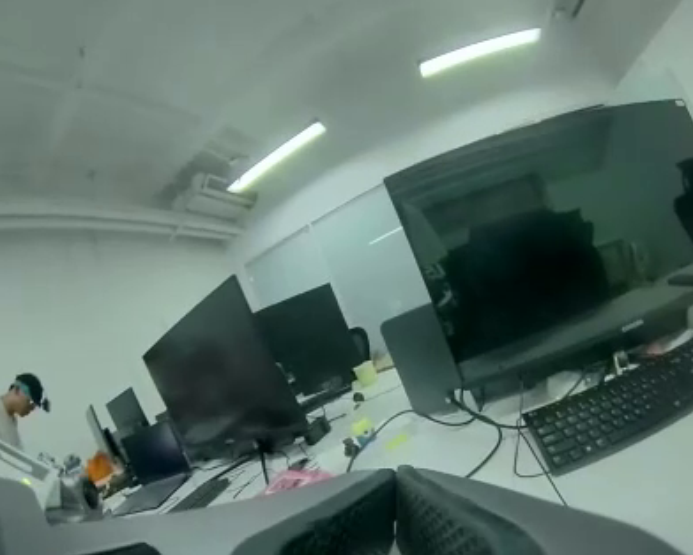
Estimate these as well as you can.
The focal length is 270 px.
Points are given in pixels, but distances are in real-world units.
Distance, pixel x=609, y=467 to pixel x=283, y=96? Reply in plain English. My estimate is 3.87 m.
I'd like to know the distance between pixel x=342, y=115 and pixel x=467, y=430. Reply in plain English. It's about 4.02 m.
I wonder if pixel x=609, y=467 is further away from the camera than pixel x=207, y=161. No.
Which has the larger depth value, pixel x=280, y=297 or pixel x=467, y=430? Reply in plain English. Pixel x=280, y=297, by depth.
